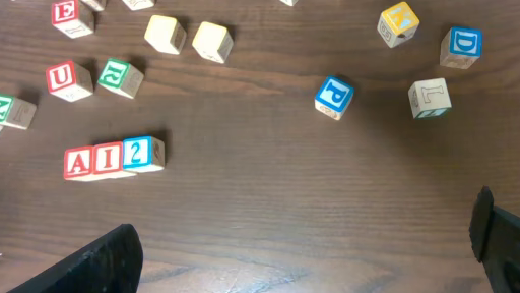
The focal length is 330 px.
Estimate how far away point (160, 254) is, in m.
0.33
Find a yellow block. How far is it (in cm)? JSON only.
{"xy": [401, 18], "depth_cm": 34.2}
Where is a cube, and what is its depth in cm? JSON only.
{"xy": [334, 97], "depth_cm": 32.5}
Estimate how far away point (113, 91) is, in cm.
36.4
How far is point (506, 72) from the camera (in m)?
0.35
